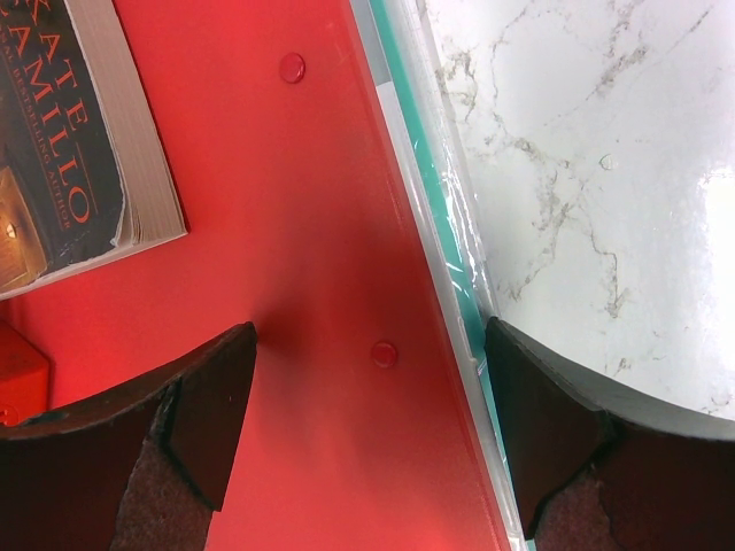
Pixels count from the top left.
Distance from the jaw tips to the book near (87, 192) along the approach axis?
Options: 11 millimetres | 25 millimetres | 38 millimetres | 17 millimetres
38 millimetres
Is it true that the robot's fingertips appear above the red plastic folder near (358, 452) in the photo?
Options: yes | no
yes
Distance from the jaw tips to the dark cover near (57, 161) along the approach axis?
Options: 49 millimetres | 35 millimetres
49 millimetres
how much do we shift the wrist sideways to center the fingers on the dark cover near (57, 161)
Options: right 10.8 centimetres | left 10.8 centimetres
left 10.8 centimetres
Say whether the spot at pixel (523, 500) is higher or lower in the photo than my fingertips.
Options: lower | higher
lower
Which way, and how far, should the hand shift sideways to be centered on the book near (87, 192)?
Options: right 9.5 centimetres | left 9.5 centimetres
left 9.5 centimetres
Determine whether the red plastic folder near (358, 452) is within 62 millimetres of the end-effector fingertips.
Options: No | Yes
Yes
